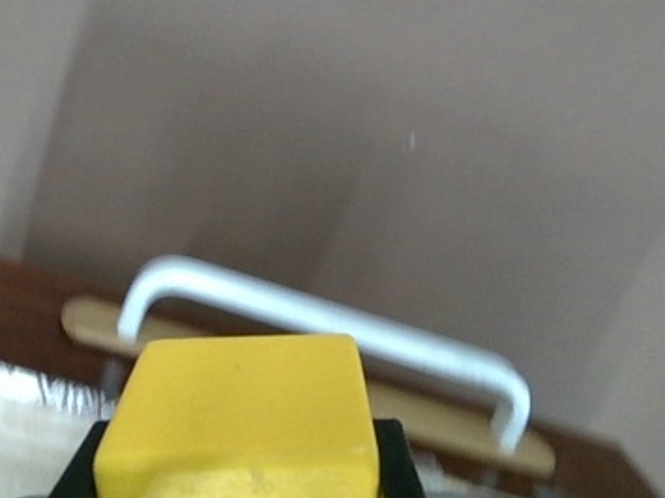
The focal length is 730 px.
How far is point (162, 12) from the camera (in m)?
0.376
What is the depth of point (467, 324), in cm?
44.6
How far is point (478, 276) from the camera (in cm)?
43.7
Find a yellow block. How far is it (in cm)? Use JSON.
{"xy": [235, 489], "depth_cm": 12.4}
